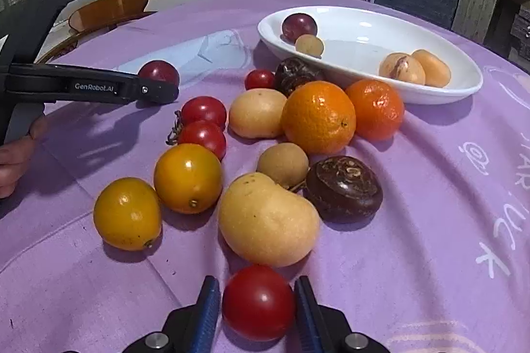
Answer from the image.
**Can you tell how far the dark brown wrinkled fruit seen at (x=342, y=189) is from the camera (centimetres)? Leave out the unit.**
15.2

**Of the two, the small tan round fruit seen at (x=282, y=164) and the red cherry tomato, which one is farther back?**
small tan round fruit

**How wide should I open the fingers to get around the pale yellow pear (centimetres)? Leave out the unit.**
4.7

**Based on this photo, what's the distance between the pale yellow pear seen at (x=266, y=220) and the small tan round fruit seen at (x=282, y=164) (centimetres)? Leave out the unit.**
5.2

